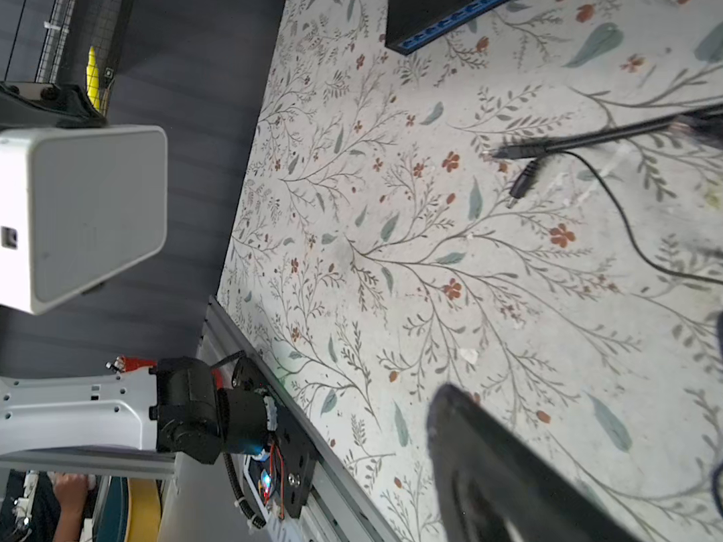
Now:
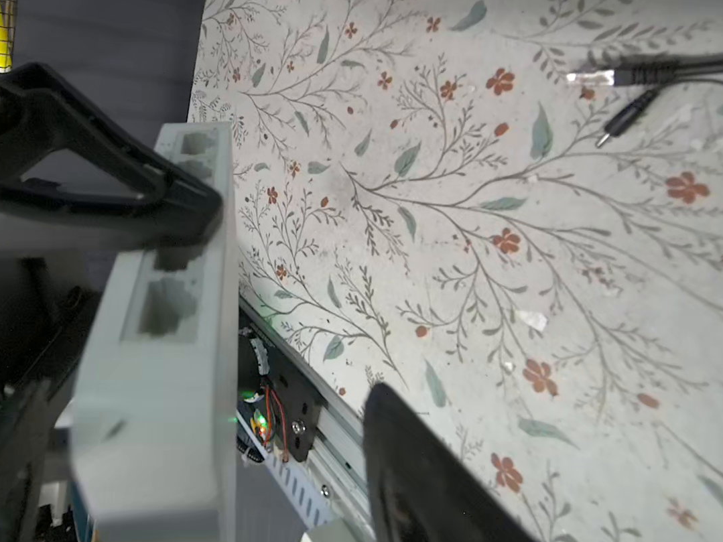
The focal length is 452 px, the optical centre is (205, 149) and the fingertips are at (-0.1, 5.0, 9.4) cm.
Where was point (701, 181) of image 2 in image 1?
[570, 230]
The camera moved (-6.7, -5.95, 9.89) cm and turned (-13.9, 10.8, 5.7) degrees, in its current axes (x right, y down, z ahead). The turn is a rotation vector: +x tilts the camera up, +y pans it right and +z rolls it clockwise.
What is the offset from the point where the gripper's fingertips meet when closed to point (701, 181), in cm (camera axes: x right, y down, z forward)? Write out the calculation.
Match in image 1: (570, 230)
Lens distortion: small
Without the rotation = (570, 230) rotated by (13.9, -10.8, -5.7) degrees = (446, 88)
Shift in x = 446 - 701 = -255 px
Pixels from centre = 446 - 205 = 241 px
Depth = (focal length * move right - pixels from centre * move ahead) / shift = (452 * (-6.7) - 241 * 9.89) / (-255) = (-3028.4 - 2383.49) / (-255) = -5411.89 / (-255) = 21.2 cm
Right of the camera ≈ 23.4 cm
Down from the camera ≈ 1.4 cm
From the fingertips = (right, down, depth) - fingertips = (23.4, 1.4, 21.2) - (-0.1, 5.0, 9.4) = (23.5, -3.6, 11.8) cm
Between the fingers? no
